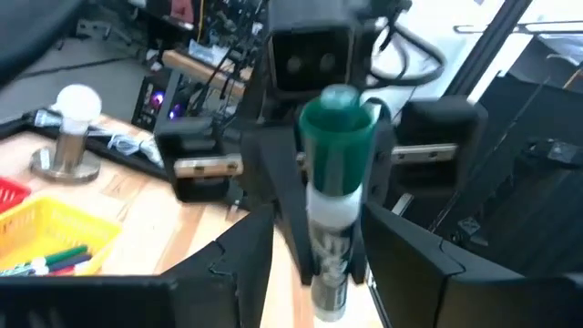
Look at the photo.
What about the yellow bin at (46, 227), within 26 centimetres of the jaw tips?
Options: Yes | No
No
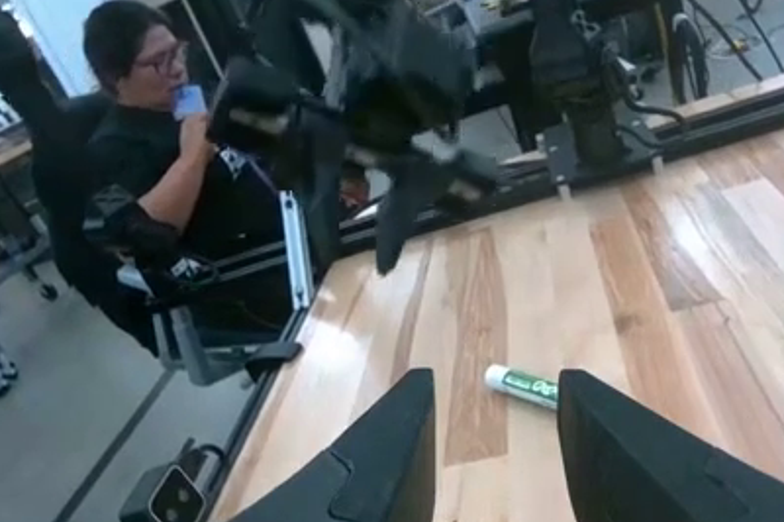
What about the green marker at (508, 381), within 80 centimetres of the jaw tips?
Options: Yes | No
Yes
